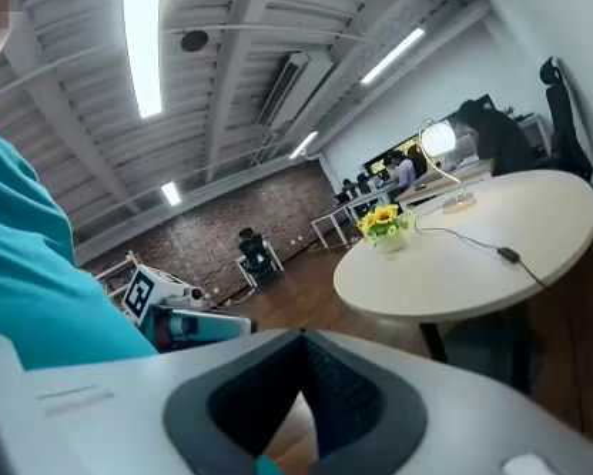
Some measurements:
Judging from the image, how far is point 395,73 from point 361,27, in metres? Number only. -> 1.563
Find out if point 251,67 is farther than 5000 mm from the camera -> No.
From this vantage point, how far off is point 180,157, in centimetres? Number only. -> 374.0
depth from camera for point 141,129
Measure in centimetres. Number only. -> 253.4
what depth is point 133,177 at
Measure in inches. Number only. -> 134.3
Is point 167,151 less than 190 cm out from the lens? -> No.
